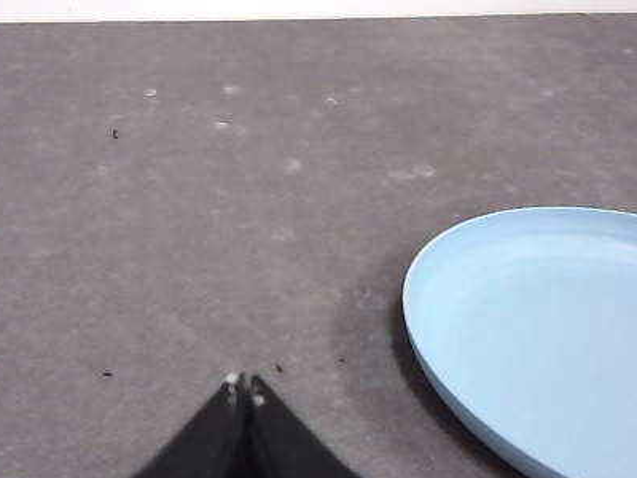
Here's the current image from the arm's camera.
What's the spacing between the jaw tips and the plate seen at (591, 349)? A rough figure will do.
The plate seen at (591, 349) is 10 inches away.

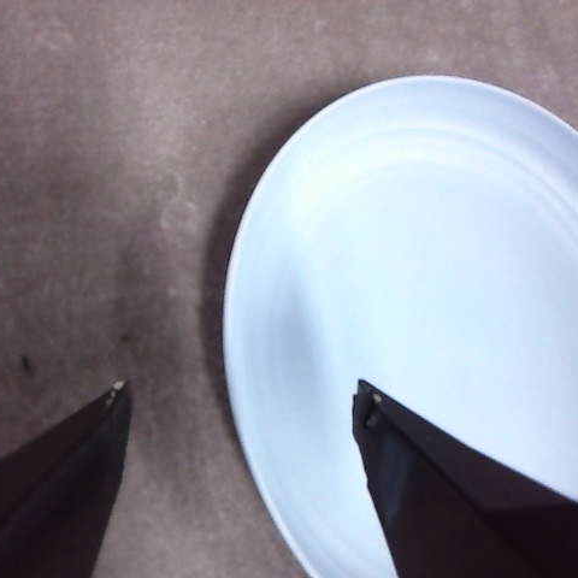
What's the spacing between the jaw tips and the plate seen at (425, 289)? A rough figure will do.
The plate seen at (425, 289) is 4 inches away.

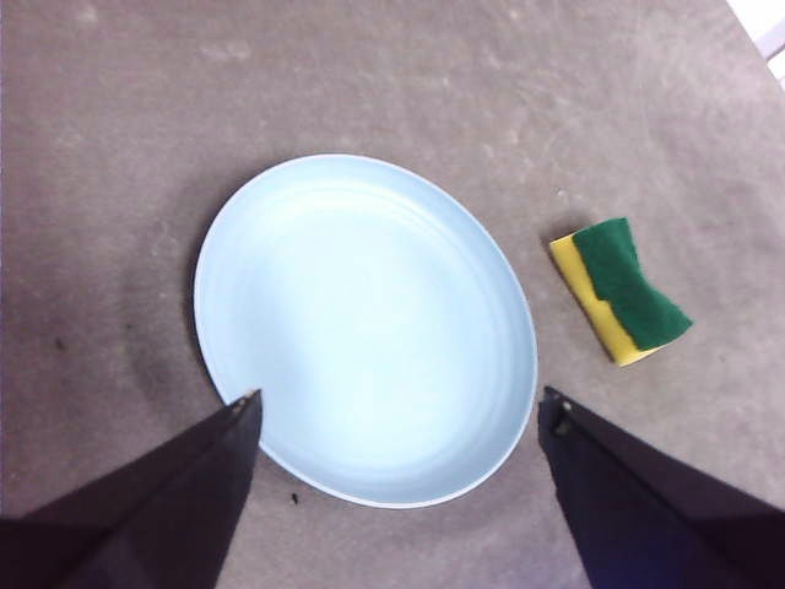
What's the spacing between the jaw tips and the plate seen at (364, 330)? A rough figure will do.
The plate seen at (364, 330) is 7 inches away.

